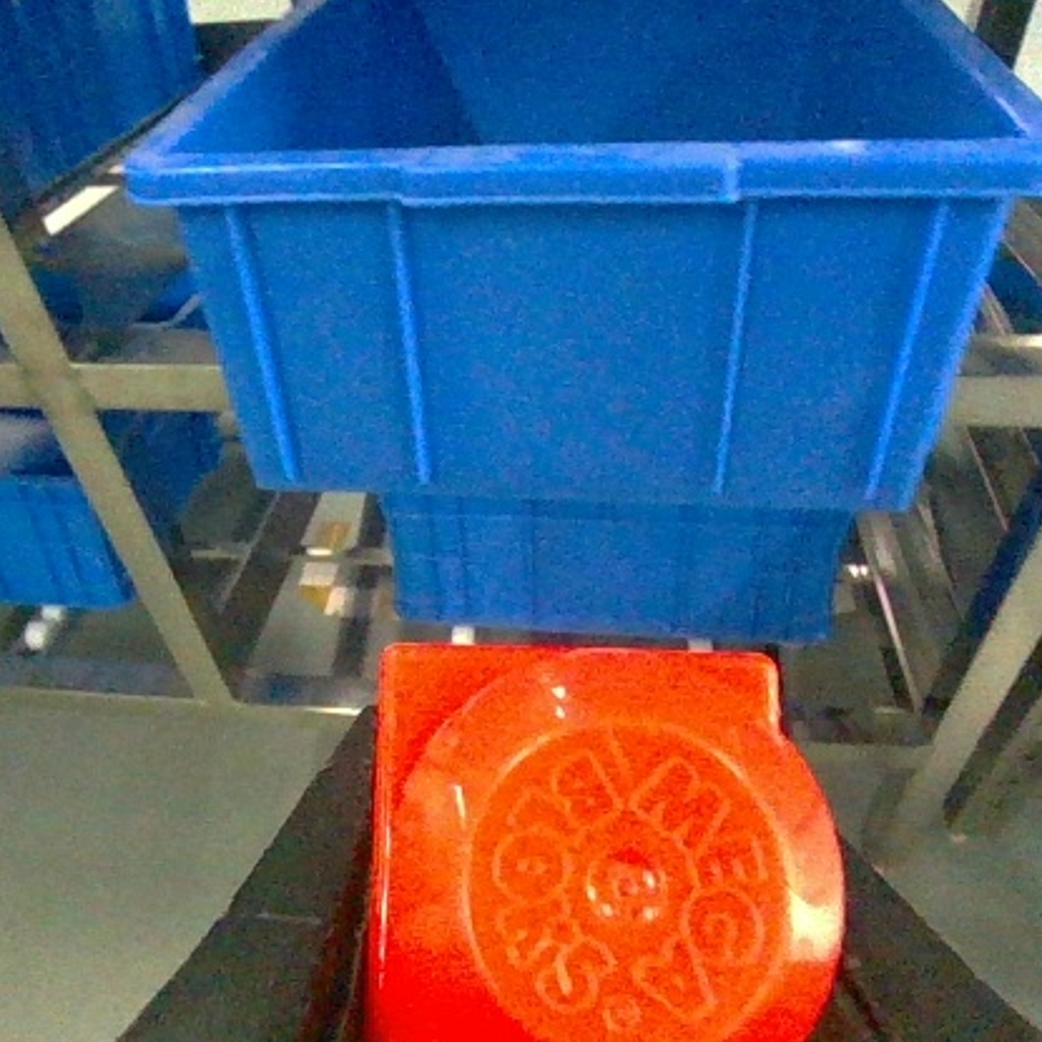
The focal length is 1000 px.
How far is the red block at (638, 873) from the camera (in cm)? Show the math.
True span: about 3.2 cm
Opposite edges: (374, 867), (844, 878)
Apparent span = sqrt((844 - 374)^2 + (878 - 867)^2) = 470 px
Depth = focal length * true span / apparent span = 1000 * 3.2 / 470 = 6.8 cm
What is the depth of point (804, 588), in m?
0.893
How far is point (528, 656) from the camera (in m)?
0.083
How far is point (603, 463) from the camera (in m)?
0.455
